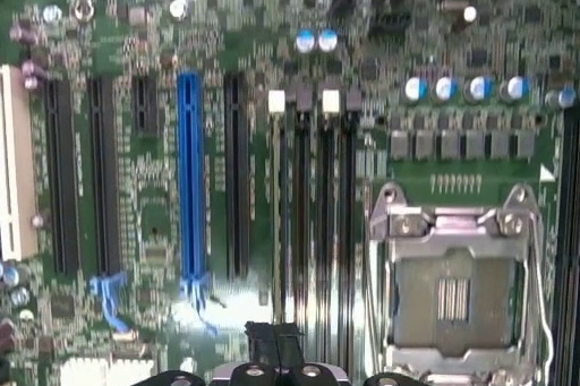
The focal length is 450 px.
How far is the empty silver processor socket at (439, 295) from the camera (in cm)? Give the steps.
Physical span: about 7.6 cm
Endpoints: (370, 295), (544, 297)
Span in the image = sqrt((544 - 370)^2 + (297 - 295)^2) = 174 px
Depth = focal length * physical span / span in the image = 450 * 7.6 / 174 = 19.7 cm
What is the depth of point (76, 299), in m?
0.216
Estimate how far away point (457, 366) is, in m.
0.199
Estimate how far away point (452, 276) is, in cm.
19.7
